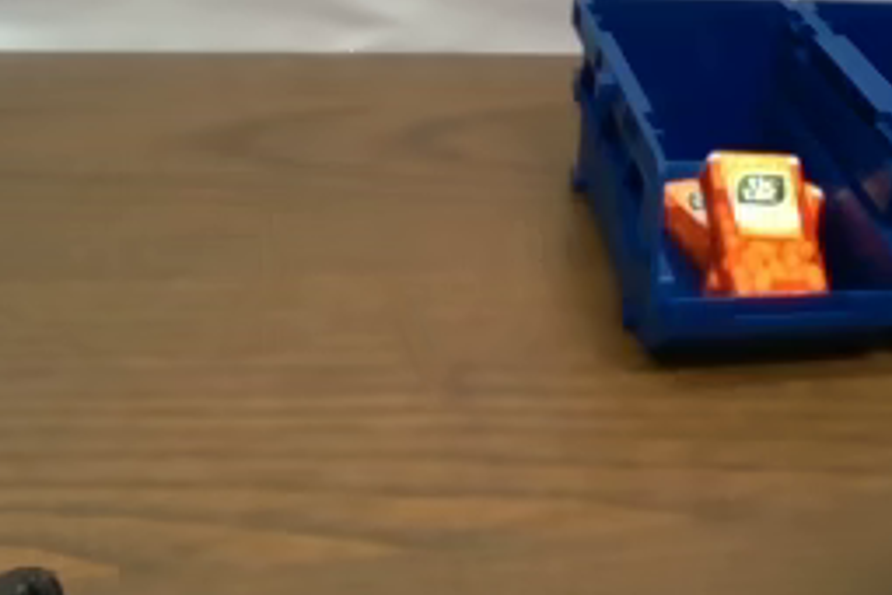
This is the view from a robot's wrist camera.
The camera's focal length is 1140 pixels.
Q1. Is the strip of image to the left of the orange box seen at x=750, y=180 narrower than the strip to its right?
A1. no

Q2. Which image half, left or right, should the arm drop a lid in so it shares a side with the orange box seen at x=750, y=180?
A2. right

